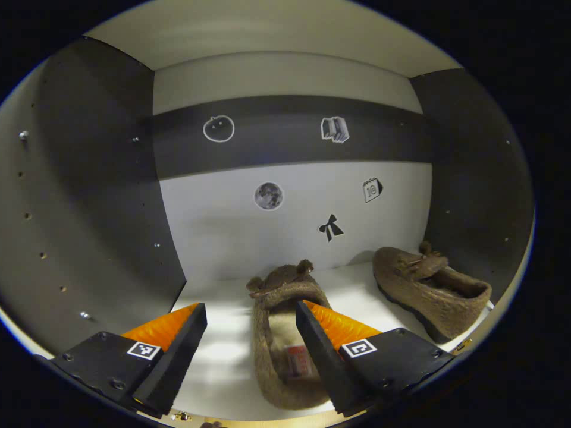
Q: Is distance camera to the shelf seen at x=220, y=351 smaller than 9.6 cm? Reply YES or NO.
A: NO
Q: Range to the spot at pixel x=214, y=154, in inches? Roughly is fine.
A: 9 in
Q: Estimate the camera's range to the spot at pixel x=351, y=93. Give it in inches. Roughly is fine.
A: 9 in
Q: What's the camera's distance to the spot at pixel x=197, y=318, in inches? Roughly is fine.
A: 4 in
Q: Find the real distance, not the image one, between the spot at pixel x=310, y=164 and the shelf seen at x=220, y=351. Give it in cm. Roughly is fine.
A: 30 cm
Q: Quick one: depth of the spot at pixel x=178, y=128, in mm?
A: 216 mm
